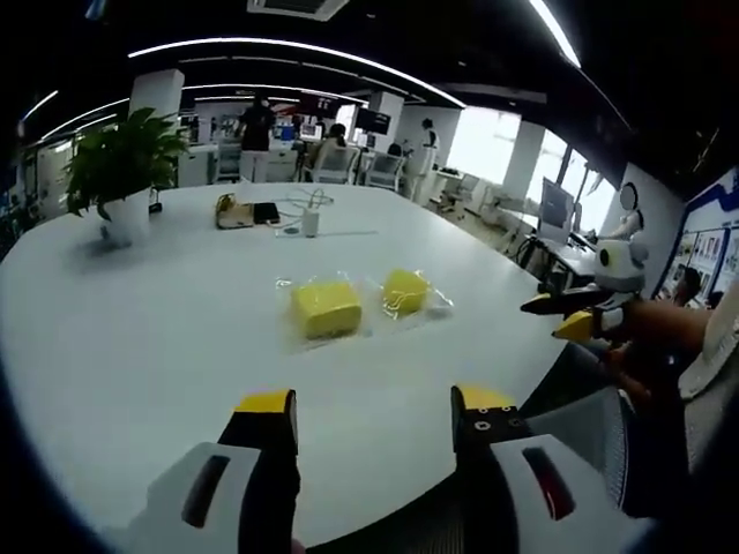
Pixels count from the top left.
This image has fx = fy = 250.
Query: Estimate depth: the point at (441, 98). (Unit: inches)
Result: It's roughly 189.4 in from the lens.
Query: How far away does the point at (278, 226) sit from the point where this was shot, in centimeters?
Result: Depth: 61.3 cm.
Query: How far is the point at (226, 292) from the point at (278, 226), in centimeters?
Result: About 30.3 cm.
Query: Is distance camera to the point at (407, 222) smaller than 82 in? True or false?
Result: true
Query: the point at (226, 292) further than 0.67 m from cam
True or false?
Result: false
